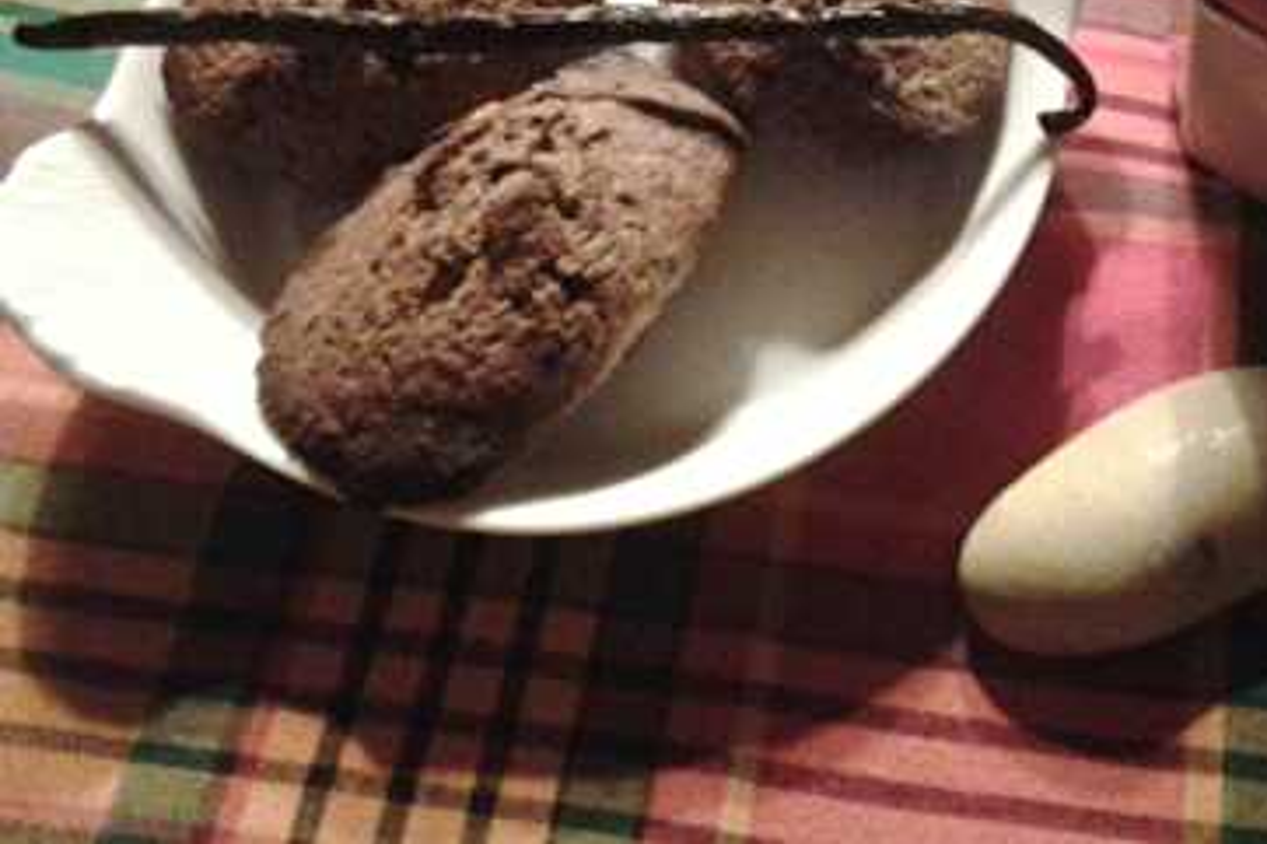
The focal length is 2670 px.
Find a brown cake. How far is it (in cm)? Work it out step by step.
Location: (495, 278)
Edges: (299, 453), (705, 96)
Apparent size = sqrt((705 - 299)^2 + (453 - 96)^2) = 541 px
Physical size: about 7.7 cm
Distance = focal length * physical size / apparent size = 2670 * 7.7 / 541 = 38.0 cm
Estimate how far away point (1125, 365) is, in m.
0.420
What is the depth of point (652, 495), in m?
0.378
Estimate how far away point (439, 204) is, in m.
0.385
